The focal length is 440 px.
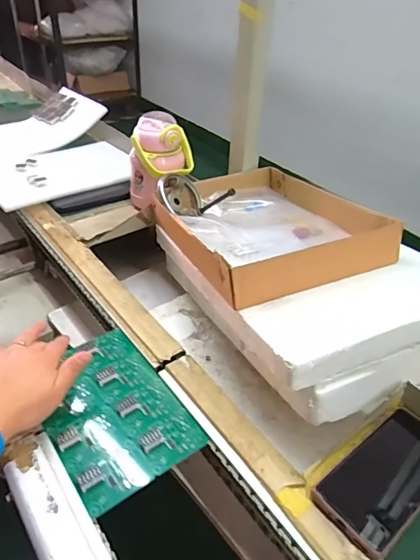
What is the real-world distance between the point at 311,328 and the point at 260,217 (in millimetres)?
369

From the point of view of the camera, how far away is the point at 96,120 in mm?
1078

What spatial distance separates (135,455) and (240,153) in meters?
0.569

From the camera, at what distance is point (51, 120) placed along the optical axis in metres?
1.138

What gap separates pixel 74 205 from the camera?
33.16 inches

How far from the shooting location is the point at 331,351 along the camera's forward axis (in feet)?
1.439

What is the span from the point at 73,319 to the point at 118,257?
0.528ft

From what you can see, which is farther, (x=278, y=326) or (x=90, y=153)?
(x=90, y=153)

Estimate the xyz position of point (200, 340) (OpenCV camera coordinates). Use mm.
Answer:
(-15, 93, 669)

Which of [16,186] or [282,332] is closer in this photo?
[282,332]

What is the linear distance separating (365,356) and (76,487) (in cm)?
31.9

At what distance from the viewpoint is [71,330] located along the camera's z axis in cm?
72.0

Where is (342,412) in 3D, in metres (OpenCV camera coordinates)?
(0.143, 0.143, 0.471)

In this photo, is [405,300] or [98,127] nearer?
[405,300]

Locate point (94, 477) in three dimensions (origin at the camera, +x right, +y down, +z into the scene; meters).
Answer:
(-0.113, 0.194, 0.428)

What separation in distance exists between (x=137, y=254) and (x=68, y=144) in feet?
1.355

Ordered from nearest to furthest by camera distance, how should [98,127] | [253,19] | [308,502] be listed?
[308,502] → [253,19] → [98,127]

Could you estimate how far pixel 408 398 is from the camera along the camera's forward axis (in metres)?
0.498

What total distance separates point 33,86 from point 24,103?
0.107 metres

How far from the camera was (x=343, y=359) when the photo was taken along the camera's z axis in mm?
447

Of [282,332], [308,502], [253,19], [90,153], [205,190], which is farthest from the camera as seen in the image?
[90,153]

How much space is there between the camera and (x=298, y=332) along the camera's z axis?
1.553 ft

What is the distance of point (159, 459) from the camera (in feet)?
1.485
